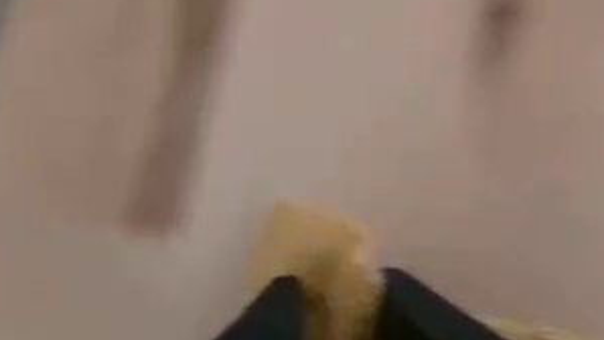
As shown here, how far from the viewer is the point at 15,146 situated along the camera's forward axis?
0.115m

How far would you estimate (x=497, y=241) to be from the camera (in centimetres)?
11.3

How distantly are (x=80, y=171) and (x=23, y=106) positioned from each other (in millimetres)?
16

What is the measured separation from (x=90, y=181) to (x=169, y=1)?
0.037 meters

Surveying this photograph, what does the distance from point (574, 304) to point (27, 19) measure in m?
0.110

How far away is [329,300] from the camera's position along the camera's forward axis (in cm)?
10.1

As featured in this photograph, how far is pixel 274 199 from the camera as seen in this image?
0.114m

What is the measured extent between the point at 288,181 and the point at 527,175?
42 mm

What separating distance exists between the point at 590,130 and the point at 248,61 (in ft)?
0.204

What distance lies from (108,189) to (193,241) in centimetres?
1.8

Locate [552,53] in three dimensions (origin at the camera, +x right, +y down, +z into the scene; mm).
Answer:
(45, -21, 122)

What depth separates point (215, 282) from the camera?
0.108 meters

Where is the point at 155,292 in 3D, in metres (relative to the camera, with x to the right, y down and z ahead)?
(-0.025, 0.021, 0.110)

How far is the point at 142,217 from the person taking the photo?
11.4 cm

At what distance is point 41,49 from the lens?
0.120 m

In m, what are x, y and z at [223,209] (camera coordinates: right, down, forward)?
(-0.014, 0.007, 0.114)

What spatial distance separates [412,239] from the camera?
113 millimetres

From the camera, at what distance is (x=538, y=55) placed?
12.1cm
